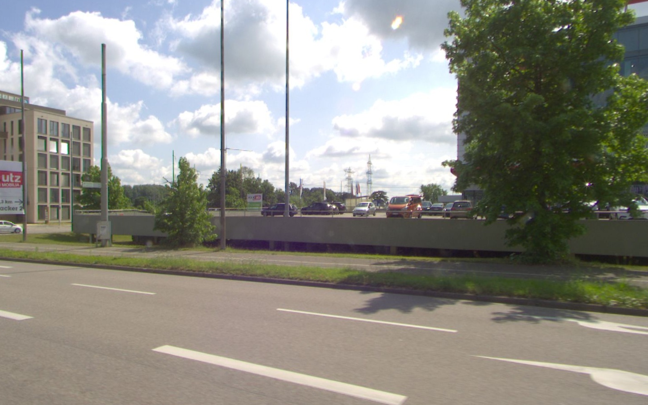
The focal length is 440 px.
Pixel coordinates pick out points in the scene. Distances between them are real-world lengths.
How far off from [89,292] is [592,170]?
13.4 meters

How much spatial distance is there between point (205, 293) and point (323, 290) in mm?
2602

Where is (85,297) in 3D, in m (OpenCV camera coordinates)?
(-4.75, 1.83, 8.36)

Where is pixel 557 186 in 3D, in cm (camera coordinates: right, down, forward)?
(629, -40, 1264)

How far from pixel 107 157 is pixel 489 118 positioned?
1779 centimetres

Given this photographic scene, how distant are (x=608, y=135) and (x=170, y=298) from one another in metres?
11.5

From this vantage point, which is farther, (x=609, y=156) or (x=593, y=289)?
(x=609, y=156)

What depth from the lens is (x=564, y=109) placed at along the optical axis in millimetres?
13066

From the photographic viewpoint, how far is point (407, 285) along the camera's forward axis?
31.4 feet

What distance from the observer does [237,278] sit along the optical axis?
11385 mm

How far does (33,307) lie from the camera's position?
7323 mm

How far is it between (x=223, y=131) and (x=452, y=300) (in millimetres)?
12694

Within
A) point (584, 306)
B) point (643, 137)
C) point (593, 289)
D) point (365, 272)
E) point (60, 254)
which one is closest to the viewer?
point (584, 306)

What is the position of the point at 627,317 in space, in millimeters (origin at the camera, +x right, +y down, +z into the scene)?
(4864, 1797, 7547)

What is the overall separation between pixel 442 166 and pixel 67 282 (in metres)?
11.3

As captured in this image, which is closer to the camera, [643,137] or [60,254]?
[643,137]

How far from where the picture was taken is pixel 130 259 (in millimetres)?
14539

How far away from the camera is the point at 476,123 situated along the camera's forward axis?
12.9 metres

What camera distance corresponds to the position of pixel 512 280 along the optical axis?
968cm

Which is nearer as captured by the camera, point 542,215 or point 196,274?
point 196,274

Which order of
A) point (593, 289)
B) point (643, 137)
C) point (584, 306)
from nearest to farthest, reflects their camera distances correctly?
point (584, 306) → point (593, 289) → point (643, 137)

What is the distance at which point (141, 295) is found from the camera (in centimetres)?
870

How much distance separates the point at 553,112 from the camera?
1301cm
